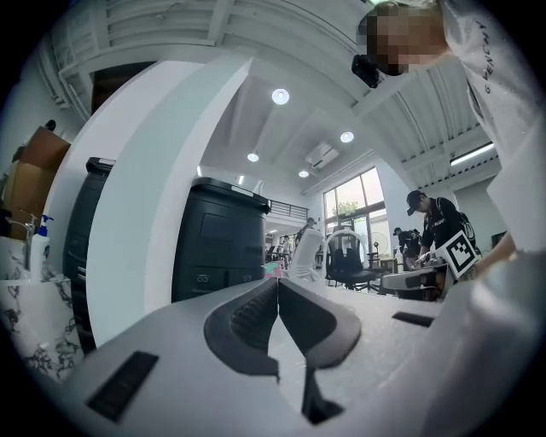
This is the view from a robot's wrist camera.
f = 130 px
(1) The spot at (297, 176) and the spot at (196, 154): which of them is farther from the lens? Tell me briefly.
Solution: That's the spot at (297, 176).
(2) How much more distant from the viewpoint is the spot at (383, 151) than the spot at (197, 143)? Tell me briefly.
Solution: Estimated 1.31 metres.
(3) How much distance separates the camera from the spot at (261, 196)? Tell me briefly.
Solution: 0.74 metres.
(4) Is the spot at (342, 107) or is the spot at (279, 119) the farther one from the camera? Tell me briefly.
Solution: The spot at (279, 119), by depth.
